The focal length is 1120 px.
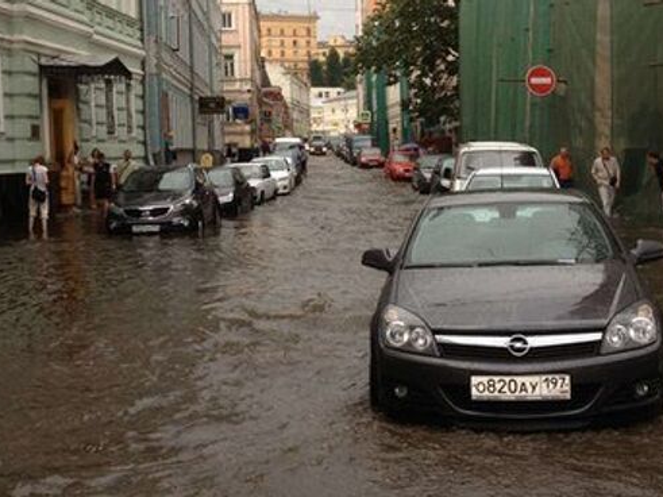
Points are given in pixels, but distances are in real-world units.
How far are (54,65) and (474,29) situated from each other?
20.6 metres

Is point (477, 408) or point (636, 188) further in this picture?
point (636, 188)

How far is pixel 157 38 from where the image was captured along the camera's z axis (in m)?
39.9

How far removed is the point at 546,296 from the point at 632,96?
17095mm

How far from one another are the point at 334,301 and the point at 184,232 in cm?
959

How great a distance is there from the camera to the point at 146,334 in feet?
32.4

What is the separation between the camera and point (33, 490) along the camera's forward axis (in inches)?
211

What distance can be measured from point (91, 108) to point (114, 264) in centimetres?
1506

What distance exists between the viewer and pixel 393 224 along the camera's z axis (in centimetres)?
2282

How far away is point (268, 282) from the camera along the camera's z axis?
44.1 feet

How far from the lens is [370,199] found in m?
33.9

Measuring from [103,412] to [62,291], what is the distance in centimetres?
629

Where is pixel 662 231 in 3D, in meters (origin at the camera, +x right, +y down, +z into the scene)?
(5.56, -0.28, 18.83)

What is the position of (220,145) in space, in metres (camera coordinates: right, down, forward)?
(-7.24, -6.76, 73.56)

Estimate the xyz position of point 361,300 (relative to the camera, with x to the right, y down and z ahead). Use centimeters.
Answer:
(31, 54, 1174)

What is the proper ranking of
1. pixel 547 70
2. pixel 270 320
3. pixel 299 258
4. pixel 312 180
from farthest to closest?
1. pixel 312 180
2. pixel 547 70
3. pixel 299 258
4. pixel 270 320

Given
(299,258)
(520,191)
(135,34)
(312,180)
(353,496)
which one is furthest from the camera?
(312,180)

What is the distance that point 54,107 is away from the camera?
28.1 meters

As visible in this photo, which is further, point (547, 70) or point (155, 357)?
point (547, 70)

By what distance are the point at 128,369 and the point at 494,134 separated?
31.8 m

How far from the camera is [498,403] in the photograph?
587 cm

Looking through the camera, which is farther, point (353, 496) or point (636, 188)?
point (636, 188)

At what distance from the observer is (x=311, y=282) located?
13.4m
